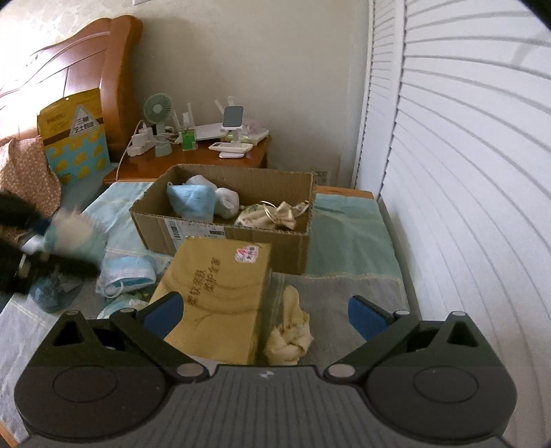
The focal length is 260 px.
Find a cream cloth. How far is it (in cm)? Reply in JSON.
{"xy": [289, 331], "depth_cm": 21.8}
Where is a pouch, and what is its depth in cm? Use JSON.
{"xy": [269, 215], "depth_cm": 32.2}
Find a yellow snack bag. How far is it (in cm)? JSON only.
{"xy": [74, 130], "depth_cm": 64.6}
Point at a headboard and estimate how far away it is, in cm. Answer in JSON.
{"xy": [79, 61], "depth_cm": 67.6}
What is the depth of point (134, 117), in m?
0.83
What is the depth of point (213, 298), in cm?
20.2
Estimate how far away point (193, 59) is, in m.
0.78
